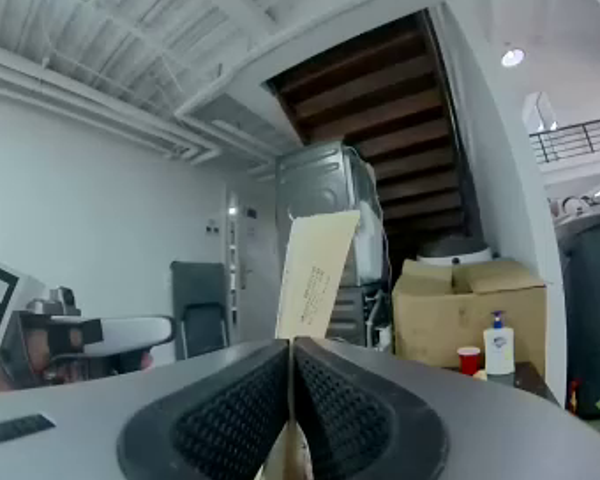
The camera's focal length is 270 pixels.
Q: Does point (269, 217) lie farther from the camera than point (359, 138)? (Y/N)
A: Y
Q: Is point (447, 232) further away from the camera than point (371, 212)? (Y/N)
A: Y
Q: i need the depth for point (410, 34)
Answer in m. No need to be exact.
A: 1.4
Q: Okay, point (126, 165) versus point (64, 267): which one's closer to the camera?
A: point (64, 267)
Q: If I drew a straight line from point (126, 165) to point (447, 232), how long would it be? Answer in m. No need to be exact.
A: 3.2
